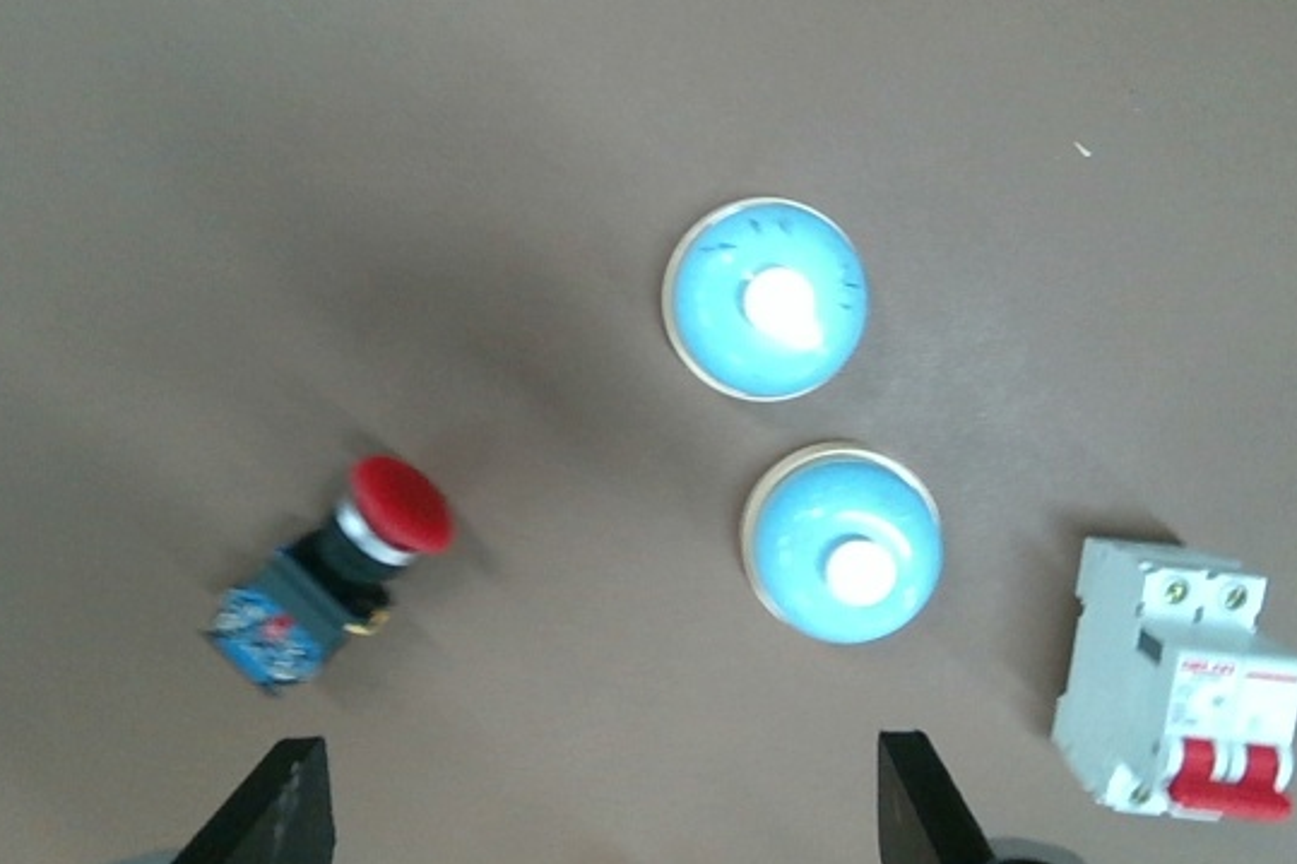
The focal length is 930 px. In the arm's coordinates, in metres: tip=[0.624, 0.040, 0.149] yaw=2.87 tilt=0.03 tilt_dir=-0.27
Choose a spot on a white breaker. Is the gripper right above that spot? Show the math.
White breaker: at (1180, 706)
Spot straight below the gripper: (640, 535)
Error right in the image: about 0.150 m
Error up in the image: about -0.032 m
Image right, in the arm's axes = (cos(yaw), sin(yaw)) = (cos(2.87), sin(2.87)) = (-0.963, 0.268)
Image up, in the arm's axes = (-sin(yaw), cos(yaw)) = (-0.268, -0.963)
Move = error right * image right + error up * image up = 0.150 * (-0.963, 0.268) + (-0.032) * (-0.268, -0.963) = (-0.136, 0.071) m
Goal = tip + move = (0.624, 0.040) + (-0.136, 0.071) = (0.488, 0.111) m
Length of the move = sqrt((-0.136)^2 + 0.071^2) = 0.153 m
Lined up (within 0.02 m)? 0.153 >= 0.02, so no
